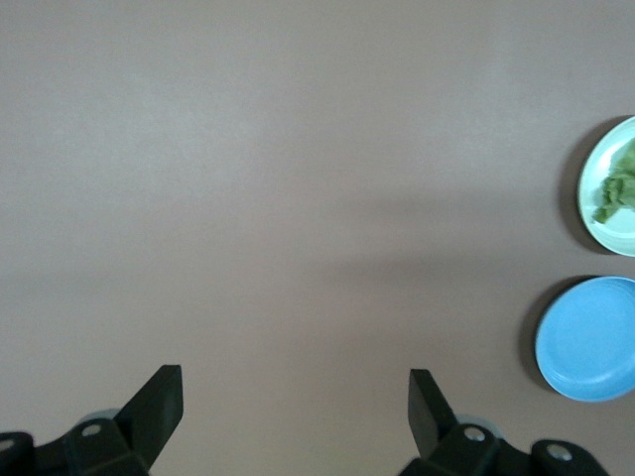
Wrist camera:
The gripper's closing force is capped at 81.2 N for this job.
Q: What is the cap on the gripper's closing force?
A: The closing force is capped at 81.2 N.
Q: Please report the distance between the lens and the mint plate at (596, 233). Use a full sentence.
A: Looking through the camera, the mint plate at (596, 233) is about 539 mm away.
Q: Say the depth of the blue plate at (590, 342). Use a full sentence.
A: In this image, the depth of the blue plate at (590, 342) is roughly 583 mm.
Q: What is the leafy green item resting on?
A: It is resting on the pale mint plate.
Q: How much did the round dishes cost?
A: The photo can't tell us what they cost.
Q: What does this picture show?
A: A plain greyish surface with two round plates at the right edge, one pale mint with a leafy green on it and one blue and empty, and black gripper parts along the bottom.
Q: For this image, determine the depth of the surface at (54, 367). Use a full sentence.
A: The estimated depth of the surface at (54, 367) from the camera is 549 mm.
